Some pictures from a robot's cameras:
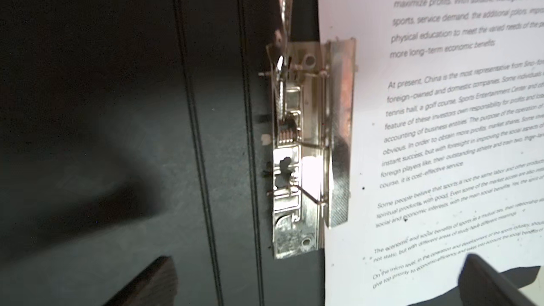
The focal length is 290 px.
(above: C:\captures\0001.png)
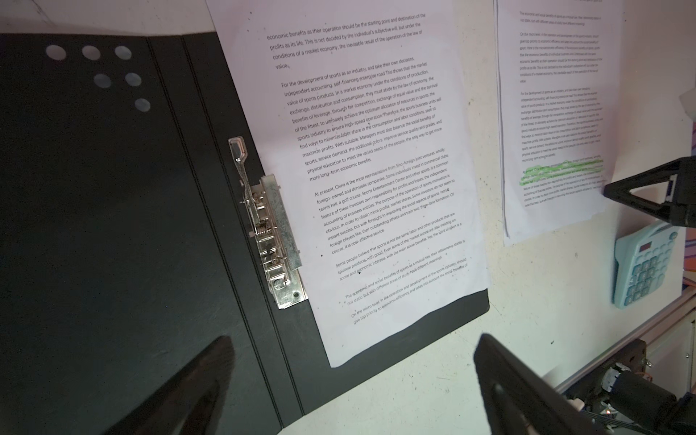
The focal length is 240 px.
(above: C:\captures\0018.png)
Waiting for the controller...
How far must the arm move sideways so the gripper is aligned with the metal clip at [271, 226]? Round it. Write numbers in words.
Six centimetres left.
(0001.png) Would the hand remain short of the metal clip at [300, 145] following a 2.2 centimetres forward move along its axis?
Yes.
